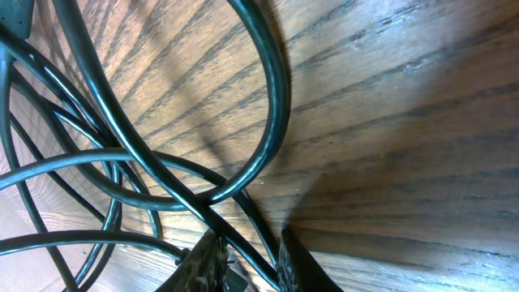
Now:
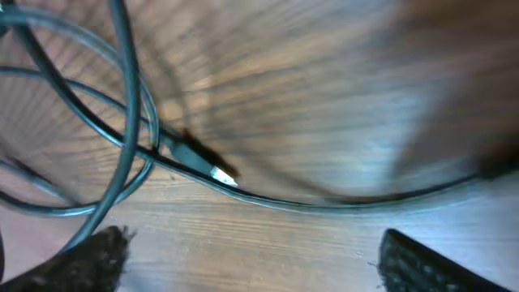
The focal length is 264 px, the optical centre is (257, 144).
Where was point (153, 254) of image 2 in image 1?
out of view
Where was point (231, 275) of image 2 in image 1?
out of view
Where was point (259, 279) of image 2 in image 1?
out of view
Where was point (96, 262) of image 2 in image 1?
on the gripper
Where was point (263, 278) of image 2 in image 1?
out of view
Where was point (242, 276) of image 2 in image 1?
out of view
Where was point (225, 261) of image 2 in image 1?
out of view
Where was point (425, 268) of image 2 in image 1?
on the gripper
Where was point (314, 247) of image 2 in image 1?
out of view
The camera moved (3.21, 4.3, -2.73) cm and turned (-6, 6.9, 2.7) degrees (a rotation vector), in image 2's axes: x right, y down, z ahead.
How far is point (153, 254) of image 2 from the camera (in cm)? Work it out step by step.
In image 1: out of view, so can't triangulate
Estimated depth ~ 29.4 cm
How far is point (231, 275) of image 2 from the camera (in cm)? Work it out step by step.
In image 1: out of view, so can't triangulate
Estimated depth ~ 23.4 cm
